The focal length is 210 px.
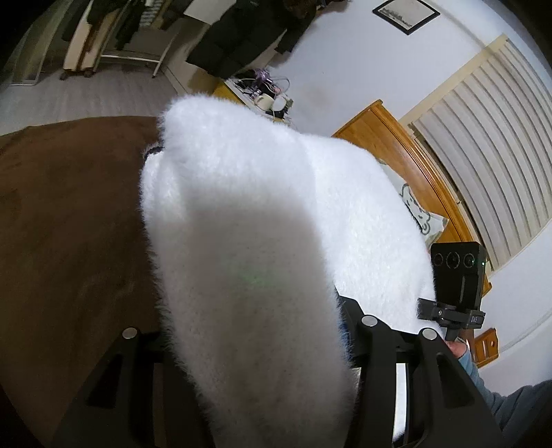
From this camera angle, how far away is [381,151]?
104.6cm

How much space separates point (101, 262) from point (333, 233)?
0.226 m

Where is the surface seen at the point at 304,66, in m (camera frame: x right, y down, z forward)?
(0.214, -1.203, 1.242)

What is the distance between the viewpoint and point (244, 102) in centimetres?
112.2

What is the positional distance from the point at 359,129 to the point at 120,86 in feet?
5.296

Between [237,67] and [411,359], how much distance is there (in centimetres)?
156.2

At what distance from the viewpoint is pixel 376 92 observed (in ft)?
3.403

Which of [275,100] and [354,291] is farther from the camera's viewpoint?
[275,100]

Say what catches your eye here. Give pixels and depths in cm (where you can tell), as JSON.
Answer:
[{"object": "cartoon-print pillow", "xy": [421, 210], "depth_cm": 96.2}, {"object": "brown blanket-covered bed", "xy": [69, 214]}, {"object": "wooden headboard", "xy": [397, 145], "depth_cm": 100.2}, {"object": "large fluffy white garment", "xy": [248, 214]}, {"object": "dark hanging coat", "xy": [242, 38]}, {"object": "cluttered bedside table", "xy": [262, 93], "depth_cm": 113.9}]

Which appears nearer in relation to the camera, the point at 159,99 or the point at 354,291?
the point at 354,291

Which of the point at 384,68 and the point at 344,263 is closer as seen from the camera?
the point at 344,263

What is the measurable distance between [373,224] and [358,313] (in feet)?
0.260

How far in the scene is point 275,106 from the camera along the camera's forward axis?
4.054ft

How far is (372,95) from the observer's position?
1.060 meters

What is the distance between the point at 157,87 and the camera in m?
1.175

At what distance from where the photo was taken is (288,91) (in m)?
1.372

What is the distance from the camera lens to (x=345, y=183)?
0.146m

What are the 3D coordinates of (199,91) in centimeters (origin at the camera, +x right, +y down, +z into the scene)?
(-55.8, -99.2, 123.8)
